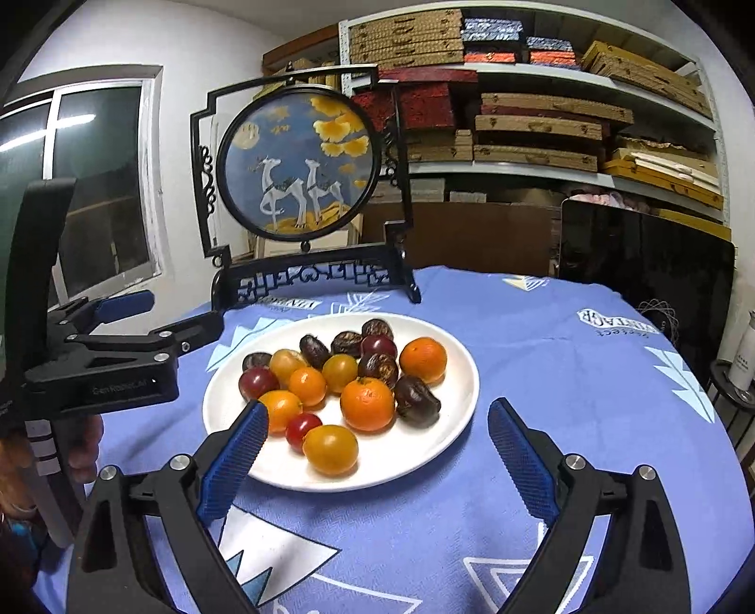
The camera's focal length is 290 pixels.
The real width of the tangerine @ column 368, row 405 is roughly 4cm.
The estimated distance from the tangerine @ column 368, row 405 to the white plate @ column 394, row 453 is 4cm.
